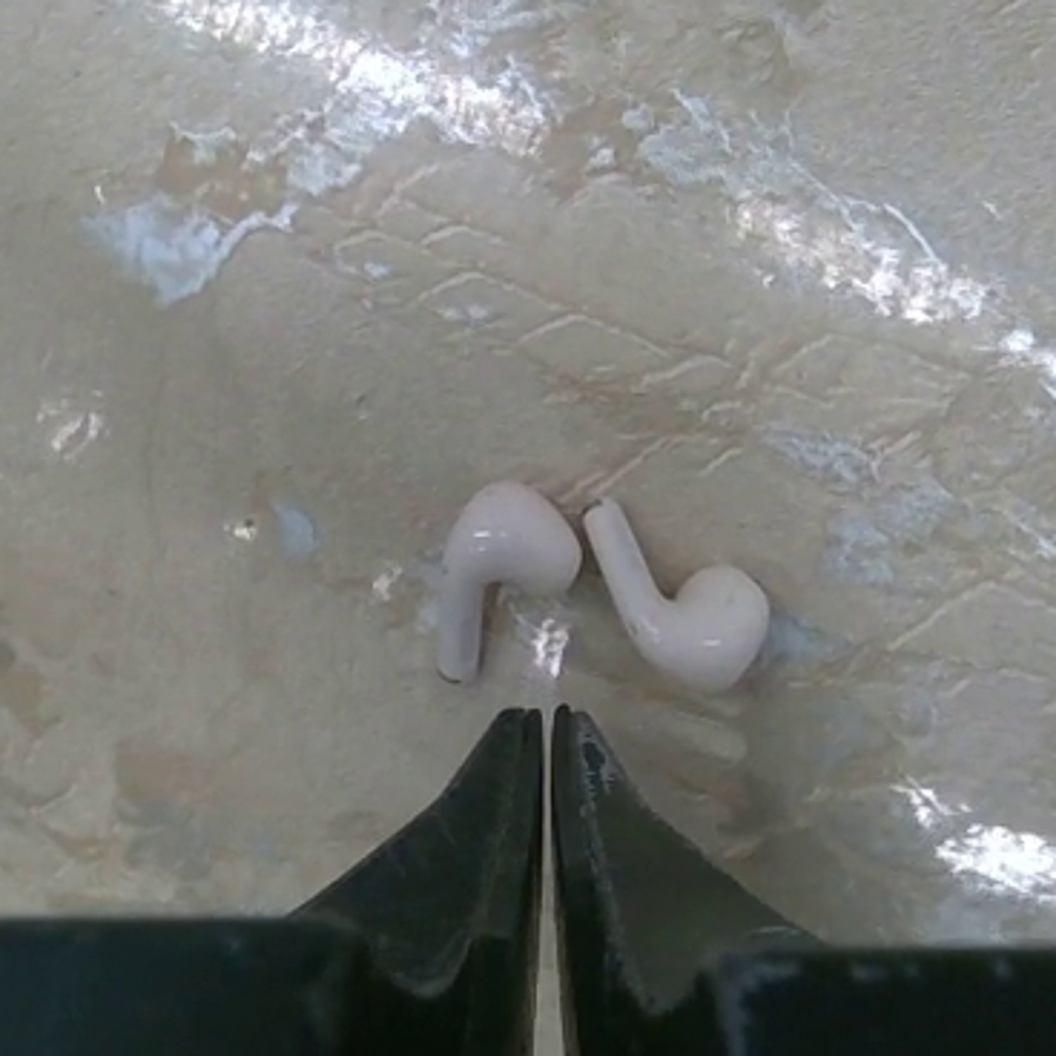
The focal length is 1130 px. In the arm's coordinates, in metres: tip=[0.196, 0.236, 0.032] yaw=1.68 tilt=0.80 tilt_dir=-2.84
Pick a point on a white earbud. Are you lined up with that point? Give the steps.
White earbud: at (698, 638)
Spot straight below the gripper: (573, 705)
Gap right in the image ≈ 0.020 m
Gap up in the image ≈ 0.013 m
Image right, in the arm's axes = (cos(yaw), sin(yaw)) = (cos(1.68), sin(1.68)) = (-0.109, 0.994)
Image up, in the arm's axes = (-sin(yaw), cos(yaw)) = (-0.994, -0.109)
Move = gap right · image right + gap up · image up = 0.020 · (-0.109, 0.994) + 0.013 · (-0.994, -0.109) = (-0.015, 0.018) m
Goal = tip + move = (0.196, 0.236) + (-0.015, 0.018) = (0.181, 0.254) m
Length of the move = √((-0.015)² + 0.018²) = 0.023 m
Lined up (within 0.02 m)? 0.023 ≥ 0.02, so no
